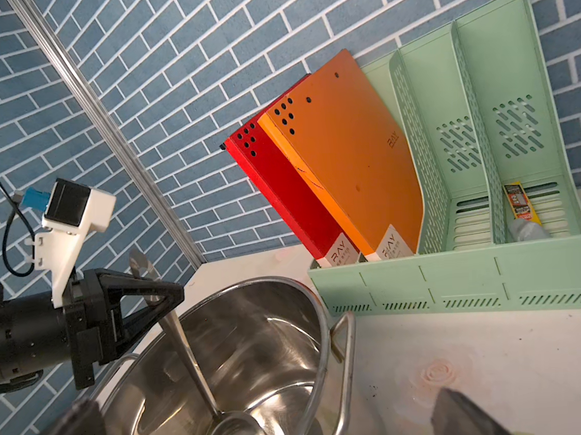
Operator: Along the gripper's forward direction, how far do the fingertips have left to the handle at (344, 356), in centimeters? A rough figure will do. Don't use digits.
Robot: twelve centimetres
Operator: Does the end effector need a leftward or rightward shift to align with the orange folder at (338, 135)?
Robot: right
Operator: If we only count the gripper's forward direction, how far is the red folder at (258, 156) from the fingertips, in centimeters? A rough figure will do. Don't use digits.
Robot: thirty-eight centimetres
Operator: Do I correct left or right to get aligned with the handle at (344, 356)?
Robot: right
